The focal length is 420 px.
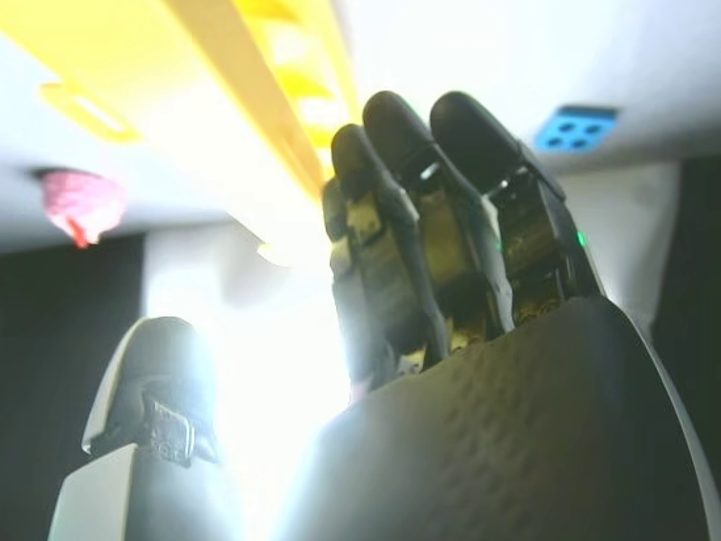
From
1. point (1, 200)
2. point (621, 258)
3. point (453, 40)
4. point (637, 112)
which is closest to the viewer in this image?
point (453, 40)

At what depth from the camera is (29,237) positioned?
0.577m

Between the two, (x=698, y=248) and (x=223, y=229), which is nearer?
(x=698, y=248)

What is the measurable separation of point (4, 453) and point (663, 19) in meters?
0.792

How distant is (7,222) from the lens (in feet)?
1.708

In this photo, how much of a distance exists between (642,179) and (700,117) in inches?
3.31

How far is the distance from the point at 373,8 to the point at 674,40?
6.38 inches

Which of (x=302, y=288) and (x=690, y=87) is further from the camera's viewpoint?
(x=302, y=288)

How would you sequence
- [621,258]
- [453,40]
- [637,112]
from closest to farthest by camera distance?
[453,40], [637,112], [621,258]

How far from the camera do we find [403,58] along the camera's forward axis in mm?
243

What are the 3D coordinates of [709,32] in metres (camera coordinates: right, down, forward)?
(0.183, -0.125, 0.213)

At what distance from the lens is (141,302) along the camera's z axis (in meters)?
0.553

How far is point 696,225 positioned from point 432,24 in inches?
11.73

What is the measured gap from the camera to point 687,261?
0.352m

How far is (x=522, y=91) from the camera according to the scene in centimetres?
26.7

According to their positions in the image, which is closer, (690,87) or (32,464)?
(690,87)

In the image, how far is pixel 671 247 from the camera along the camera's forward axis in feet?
1.172

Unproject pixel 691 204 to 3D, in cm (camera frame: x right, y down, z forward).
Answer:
(28.6, -5.8, 35.2)

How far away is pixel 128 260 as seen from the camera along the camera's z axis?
0.571 m

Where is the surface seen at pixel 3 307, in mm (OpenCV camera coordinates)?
(-494, 52, 608)

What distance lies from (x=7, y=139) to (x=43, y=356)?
35.6cm

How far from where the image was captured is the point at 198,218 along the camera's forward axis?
51.4cm

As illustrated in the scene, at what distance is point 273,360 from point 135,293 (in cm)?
22.1
